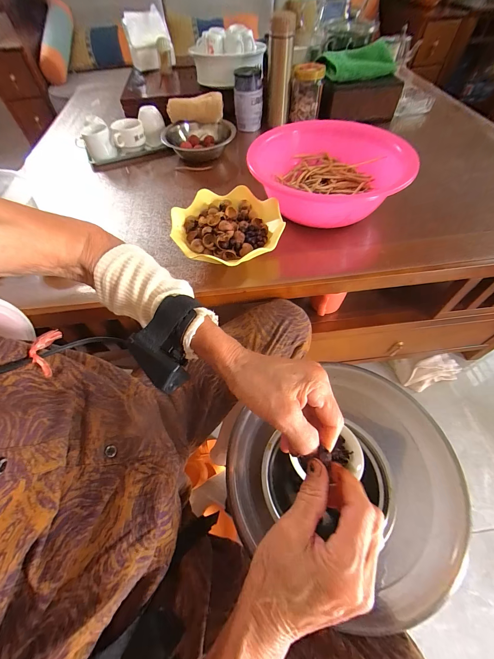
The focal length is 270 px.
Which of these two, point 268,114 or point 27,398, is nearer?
point 27,398

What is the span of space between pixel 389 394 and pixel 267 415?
0.674ft

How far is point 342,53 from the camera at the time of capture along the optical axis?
84.7 centimetres

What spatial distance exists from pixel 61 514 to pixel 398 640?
0.32 meters

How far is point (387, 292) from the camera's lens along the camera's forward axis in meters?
0.71

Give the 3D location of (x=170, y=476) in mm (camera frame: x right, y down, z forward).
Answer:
(-93, 179, 326)

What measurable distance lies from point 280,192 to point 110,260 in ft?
1.08

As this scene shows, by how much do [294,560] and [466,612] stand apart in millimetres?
762

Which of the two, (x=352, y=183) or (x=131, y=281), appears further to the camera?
(x=352, y=183)

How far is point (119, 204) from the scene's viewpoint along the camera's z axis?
62.3 cm

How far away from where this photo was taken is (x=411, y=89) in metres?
0.92

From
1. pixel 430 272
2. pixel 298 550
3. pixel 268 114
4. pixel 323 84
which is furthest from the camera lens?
pixel 268 114

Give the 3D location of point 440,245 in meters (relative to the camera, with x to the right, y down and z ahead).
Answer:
(0.383, -0.165, 0.530)

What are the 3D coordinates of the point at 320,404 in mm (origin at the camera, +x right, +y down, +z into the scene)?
(60, 61, 216)

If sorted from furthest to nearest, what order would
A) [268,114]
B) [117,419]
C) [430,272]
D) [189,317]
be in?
[268,114] → [430,272] → [117,419] → [189,317]

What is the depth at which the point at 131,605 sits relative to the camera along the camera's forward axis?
28.2 centimetres

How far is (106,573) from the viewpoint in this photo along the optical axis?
0.817 ft

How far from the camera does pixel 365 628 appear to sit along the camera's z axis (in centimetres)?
21.8

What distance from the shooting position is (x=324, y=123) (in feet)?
2.01

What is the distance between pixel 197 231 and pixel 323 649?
54.5 cm

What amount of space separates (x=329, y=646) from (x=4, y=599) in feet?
0.87

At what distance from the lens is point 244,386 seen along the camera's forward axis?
0.713 feet

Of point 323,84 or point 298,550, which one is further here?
point 323,84
